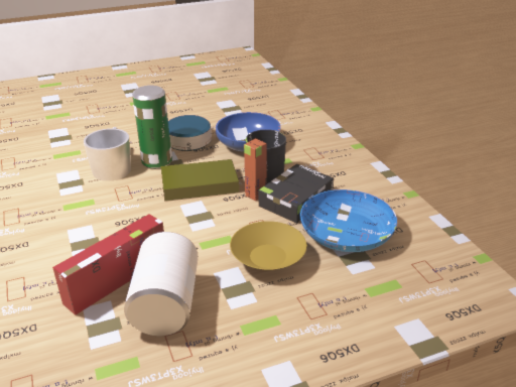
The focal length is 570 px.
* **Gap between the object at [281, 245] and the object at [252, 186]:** 8.8 centimeters
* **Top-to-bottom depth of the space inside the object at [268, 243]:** 2.1 centimeters
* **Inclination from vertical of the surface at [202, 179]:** 89 deg
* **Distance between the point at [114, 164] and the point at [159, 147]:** 7.9 centimeters
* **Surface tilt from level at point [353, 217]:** 2 deg
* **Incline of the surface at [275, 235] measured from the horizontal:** 38 deg
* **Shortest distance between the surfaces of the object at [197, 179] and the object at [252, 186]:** 1.3 centimeters
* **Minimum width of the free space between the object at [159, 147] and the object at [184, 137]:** 2.1 centimeters
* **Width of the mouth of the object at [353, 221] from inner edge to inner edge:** 13.3 centimeters
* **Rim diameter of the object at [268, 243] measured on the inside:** 10.0 centimeters
